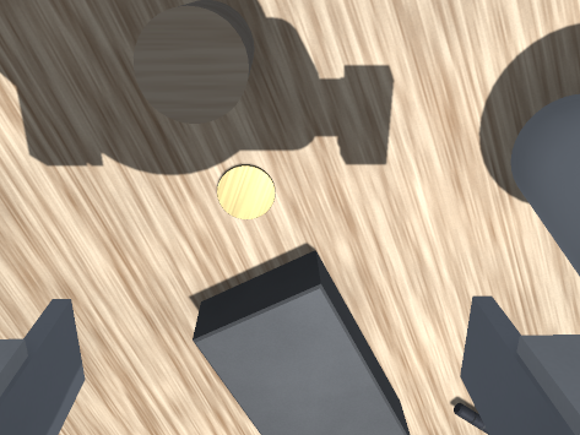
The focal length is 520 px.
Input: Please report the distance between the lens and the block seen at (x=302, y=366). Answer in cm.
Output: 22.2 cm.
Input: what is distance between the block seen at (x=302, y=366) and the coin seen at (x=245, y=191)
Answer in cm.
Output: 7.8 cm.
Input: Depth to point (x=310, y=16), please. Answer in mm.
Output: 190 mm.
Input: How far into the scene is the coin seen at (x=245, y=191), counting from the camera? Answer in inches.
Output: 8.5 in.
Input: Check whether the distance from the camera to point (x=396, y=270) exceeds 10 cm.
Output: Yes.
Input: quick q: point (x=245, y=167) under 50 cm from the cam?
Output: Yes.
